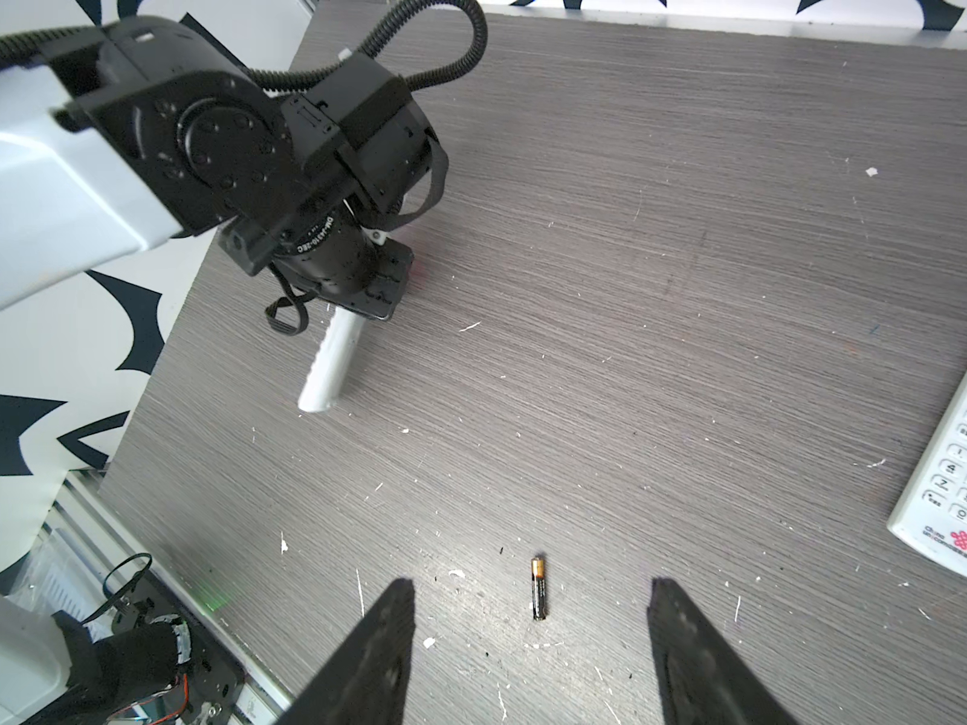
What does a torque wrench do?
It tightens a bolt or nut to a set torque.
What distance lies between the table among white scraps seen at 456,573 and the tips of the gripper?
0.305 m in a straight line.
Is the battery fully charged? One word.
Unknown
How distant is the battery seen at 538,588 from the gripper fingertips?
Roughly 0.267 m.
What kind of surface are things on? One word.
Table
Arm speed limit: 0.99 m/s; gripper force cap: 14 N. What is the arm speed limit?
The arm speed limit is 0.99 m/s.
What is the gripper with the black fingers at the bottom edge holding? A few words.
Nothing, it's open and empty
